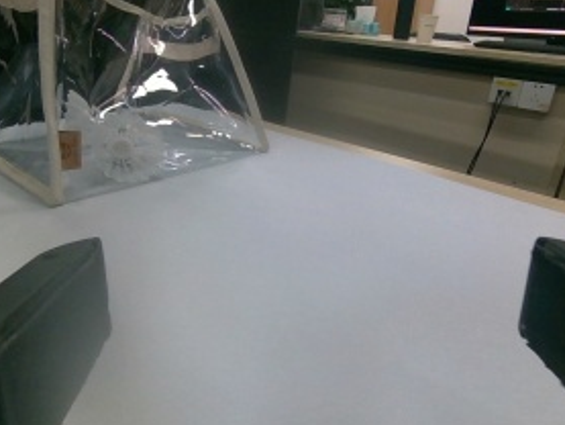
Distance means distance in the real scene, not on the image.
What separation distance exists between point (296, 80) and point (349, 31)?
259 millimetres

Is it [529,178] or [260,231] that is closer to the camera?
[260,231]

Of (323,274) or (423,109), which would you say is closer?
(323,274)

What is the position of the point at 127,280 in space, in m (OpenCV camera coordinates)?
(-0.092, 0.041, 0.260)

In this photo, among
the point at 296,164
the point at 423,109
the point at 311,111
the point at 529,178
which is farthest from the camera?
the point at 311,111

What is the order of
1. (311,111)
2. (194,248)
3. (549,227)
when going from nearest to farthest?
(194,248) < (549,227) < (311,111)

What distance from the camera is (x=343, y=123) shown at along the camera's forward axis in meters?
1.521

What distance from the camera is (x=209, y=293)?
25.4cm

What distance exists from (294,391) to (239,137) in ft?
1.175

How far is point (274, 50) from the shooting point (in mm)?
1139

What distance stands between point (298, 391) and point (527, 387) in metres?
0.106

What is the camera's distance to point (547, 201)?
48.5 cm

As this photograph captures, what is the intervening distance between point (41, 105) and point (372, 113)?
4.008 ft

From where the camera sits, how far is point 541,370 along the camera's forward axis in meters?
0.212

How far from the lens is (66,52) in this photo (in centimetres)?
35.1

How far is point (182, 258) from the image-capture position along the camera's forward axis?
0.942 ft

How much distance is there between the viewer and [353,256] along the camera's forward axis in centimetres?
30.6

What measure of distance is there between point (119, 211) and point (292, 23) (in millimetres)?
960

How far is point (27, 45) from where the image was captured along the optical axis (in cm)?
36.5

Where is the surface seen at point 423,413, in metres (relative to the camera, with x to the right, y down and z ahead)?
(0.059, 0.085, 0.185)

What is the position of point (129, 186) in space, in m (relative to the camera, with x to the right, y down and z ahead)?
(-0.136, -0.022, 0.391)

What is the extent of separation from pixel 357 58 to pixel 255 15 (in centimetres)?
47.7

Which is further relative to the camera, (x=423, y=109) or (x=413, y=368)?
(x=423, y=109)
